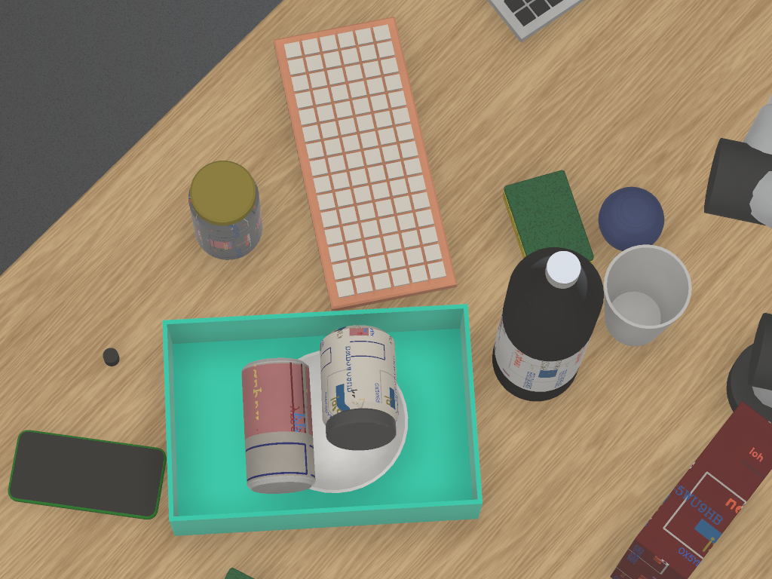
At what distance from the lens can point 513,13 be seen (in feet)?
7.852

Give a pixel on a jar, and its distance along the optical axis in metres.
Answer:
(225,209), 2.212 metres

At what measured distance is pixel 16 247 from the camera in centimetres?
331.8

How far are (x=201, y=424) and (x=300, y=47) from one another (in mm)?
413

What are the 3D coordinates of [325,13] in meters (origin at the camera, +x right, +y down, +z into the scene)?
(-0.064, -0.292, 2.405)

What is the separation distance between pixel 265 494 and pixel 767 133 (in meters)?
0.603

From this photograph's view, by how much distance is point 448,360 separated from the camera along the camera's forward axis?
90.29 inches

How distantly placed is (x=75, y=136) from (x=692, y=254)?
1.308 meters

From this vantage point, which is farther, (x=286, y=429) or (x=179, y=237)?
(x=179, y=237)

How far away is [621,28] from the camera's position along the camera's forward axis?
2406 mm

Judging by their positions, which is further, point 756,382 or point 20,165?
point 20,165

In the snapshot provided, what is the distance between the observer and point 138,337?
2.298m

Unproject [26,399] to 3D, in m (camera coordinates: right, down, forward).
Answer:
(-0.361, 0.111, 2.277)

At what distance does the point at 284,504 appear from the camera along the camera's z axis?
7.375 feet

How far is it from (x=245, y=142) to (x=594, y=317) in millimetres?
481

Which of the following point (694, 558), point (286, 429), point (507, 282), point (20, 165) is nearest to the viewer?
point (694, 558)

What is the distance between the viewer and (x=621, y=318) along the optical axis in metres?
2.198

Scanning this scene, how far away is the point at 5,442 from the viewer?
2.264 m
